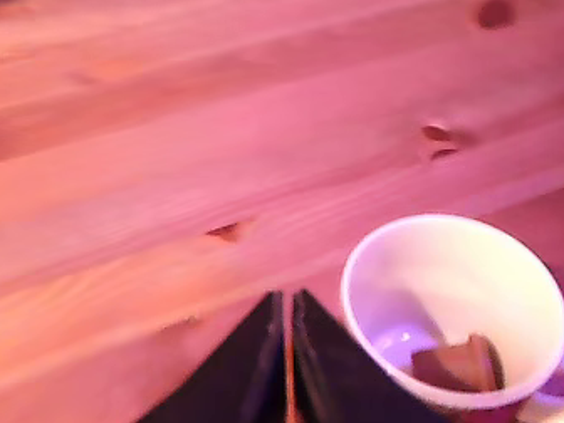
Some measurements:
What depth would a depth sensor at the camera report for the brown coffee capsule? No need to be exact. Spell it out.
Answer:
three hundred twenty-four millimetres
Depth estimate for the cup seen at (454, 276), please. No need to be exact. Spell it out.
Answer:
three hundred twenty-six millimetres
